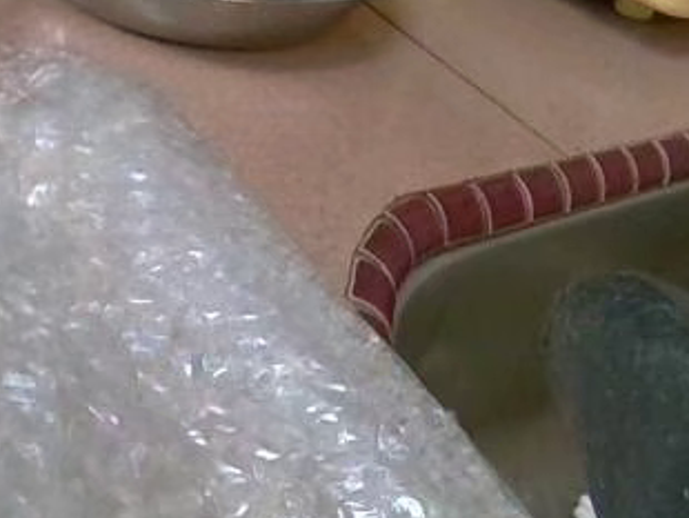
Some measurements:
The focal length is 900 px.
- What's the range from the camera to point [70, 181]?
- approx. 0.185 m
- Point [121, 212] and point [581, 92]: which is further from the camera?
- point [581, 92]
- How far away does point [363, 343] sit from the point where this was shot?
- approx. 0.167 m
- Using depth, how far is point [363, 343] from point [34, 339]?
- approx. 0.061 m
